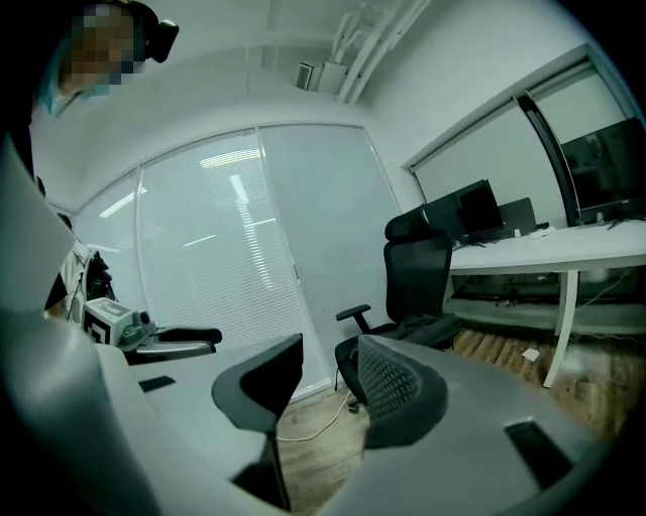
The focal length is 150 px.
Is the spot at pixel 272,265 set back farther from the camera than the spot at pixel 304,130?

No

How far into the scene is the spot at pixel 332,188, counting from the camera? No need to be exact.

1.3 metres

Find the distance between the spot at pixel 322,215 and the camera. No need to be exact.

1.2 metres

